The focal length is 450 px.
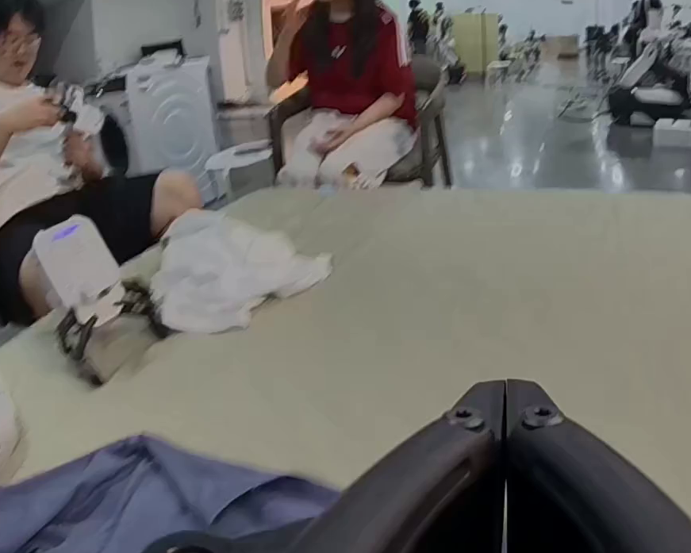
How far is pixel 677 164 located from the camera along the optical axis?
2.269 m

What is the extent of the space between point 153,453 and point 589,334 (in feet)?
1.608

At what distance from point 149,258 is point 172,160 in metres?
1.654

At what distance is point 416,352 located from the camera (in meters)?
0.519

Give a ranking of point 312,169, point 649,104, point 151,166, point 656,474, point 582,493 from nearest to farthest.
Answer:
point 582,493, point 656,474, point 312,169, point 151,166, point 649,104

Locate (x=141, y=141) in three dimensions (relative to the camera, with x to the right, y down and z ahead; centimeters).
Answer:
(-109.0, -61.7, 216.9)

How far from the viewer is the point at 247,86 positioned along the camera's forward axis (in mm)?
7225

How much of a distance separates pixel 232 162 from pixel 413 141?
713 millimetres

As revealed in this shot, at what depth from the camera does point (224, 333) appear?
0.620 m

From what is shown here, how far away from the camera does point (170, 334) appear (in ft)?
2.107

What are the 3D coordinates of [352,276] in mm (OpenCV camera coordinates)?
(11, 0, 709)

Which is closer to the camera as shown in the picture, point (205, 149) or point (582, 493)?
point (582, 493)

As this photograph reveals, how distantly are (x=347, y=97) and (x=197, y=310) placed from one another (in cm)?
88.5

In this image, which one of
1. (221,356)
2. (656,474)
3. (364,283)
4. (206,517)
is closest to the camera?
(656,474)

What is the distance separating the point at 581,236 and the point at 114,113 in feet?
7.668

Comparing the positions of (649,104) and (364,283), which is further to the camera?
(649,104)

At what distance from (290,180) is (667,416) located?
1078 millimetres

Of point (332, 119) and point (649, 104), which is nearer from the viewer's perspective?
point (332, 119)

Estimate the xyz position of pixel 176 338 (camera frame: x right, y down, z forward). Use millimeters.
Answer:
(-243, 92, 629)

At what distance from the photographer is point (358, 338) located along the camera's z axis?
56.3cm

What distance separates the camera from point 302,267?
0.754 m

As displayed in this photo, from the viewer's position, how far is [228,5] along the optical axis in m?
6.453

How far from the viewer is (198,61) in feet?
7.631
